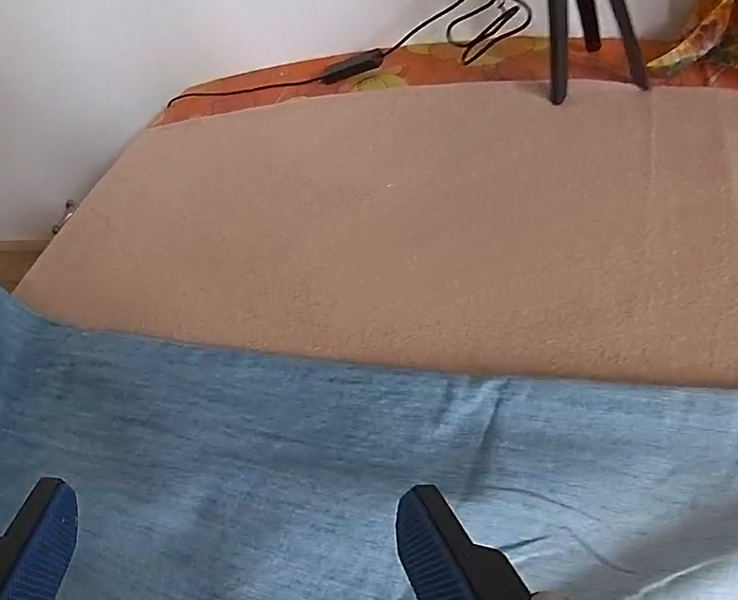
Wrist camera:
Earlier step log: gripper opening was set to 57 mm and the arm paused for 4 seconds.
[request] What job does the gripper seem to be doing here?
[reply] It may be handling or spreading the blue cloth, though the jaws aren't clearly holding anything.
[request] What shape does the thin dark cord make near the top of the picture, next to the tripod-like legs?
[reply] It curls into loose, overlapping loops.
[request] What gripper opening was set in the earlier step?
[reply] The gripper opening was set to 57 mm.
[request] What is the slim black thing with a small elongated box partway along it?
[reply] A cable with an inline switch or controller
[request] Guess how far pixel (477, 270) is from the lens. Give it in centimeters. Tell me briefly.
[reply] Close to 32.5 cm.
